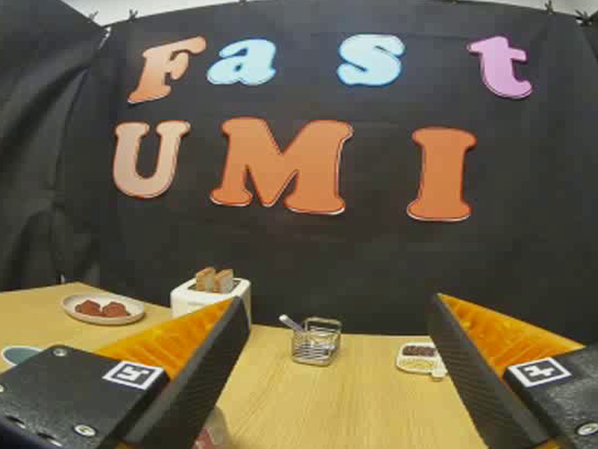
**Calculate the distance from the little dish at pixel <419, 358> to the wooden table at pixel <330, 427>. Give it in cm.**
32.1 cm

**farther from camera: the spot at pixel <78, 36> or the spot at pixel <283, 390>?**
the spot at pixel <78, 36>

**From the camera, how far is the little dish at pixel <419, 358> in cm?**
68.9 cm

